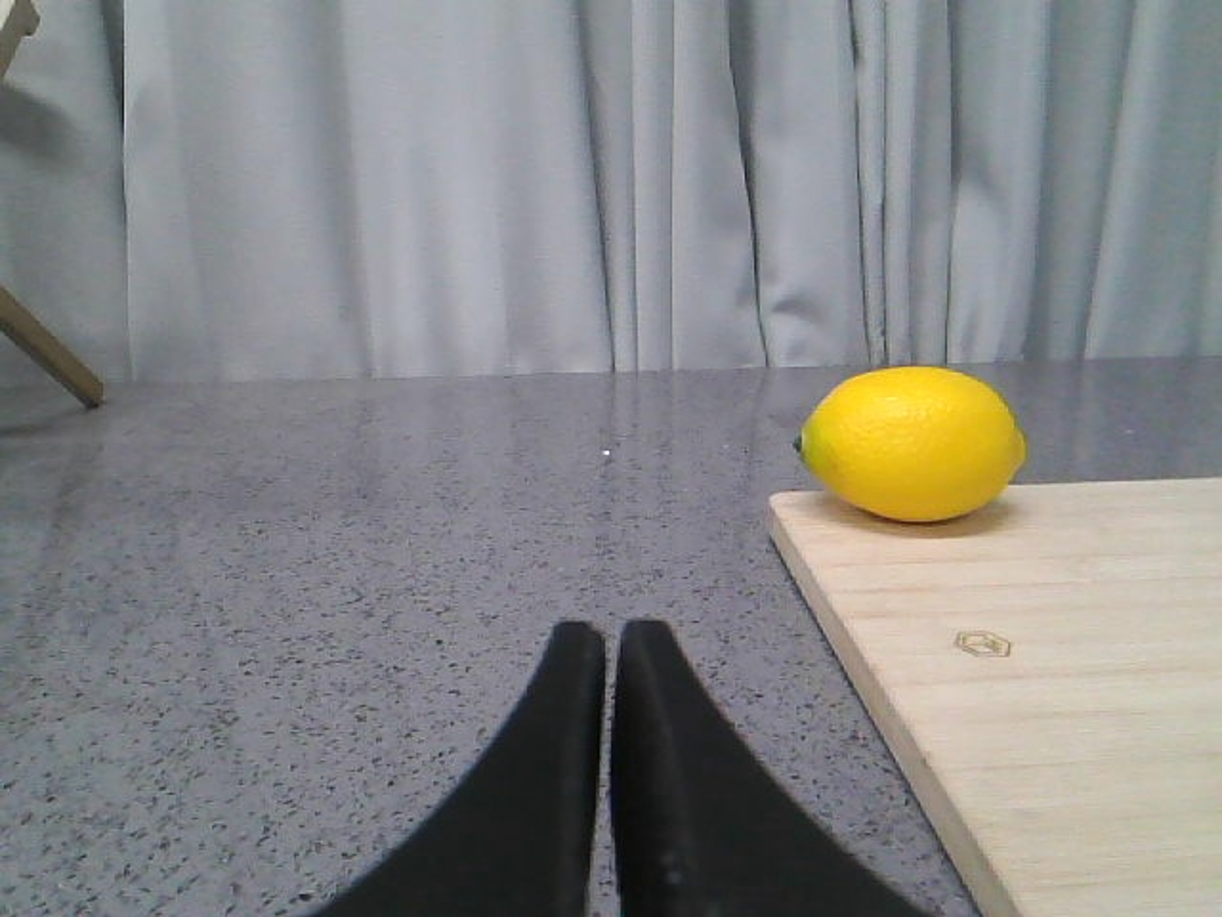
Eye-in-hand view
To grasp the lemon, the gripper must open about 6 cm.
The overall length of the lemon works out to 9 cm.
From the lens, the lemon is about 37 cm away.
